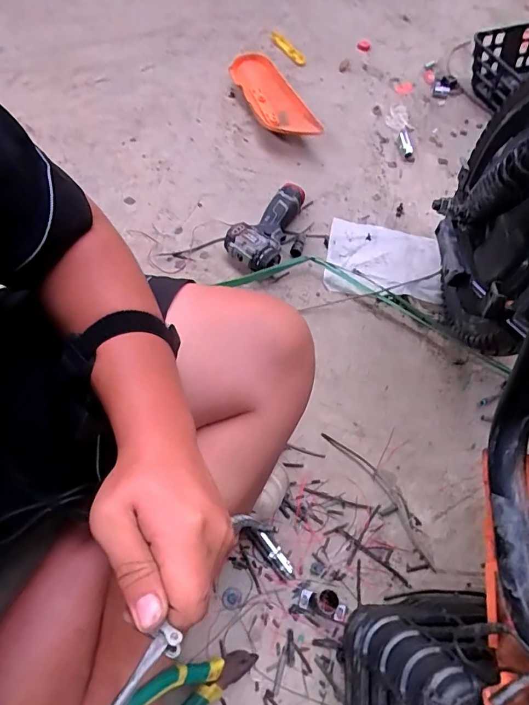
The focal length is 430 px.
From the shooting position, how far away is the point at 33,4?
1120mm

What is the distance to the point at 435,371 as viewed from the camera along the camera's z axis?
0.743 meters

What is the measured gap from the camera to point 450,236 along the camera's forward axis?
0.546 meters

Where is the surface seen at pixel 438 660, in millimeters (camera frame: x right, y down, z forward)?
(161, 284, 399)

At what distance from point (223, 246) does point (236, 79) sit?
43.4 cm

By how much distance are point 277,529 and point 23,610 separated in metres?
0.311

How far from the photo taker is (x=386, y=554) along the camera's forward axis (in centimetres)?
60.2

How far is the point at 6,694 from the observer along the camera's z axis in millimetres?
380

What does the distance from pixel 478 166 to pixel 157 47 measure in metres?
0.812

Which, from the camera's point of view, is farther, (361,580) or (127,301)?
(361,580)

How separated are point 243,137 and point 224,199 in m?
0.164

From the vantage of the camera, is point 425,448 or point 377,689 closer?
point 377,689

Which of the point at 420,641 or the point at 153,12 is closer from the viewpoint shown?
the point at 420,641

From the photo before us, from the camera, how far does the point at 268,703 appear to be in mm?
518

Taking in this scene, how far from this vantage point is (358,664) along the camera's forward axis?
459 millimetres

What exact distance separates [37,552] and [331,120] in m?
0.968

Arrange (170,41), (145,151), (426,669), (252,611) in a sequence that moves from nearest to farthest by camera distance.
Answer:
(426,669), (252,611), (145,151), (170,41)

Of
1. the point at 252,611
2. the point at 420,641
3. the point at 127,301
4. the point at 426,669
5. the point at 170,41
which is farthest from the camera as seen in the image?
the point at 170,41

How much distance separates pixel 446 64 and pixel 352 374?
2.536 ft

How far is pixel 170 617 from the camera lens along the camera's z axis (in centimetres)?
22.1

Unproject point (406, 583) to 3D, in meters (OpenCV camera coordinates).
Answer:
(0.193, 0.314, 0.588)

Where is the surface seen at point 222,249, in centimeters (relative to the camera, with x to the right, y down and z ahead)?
(-7.8, -19.2, 80.4)

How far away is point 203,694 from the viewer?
462 millimetres
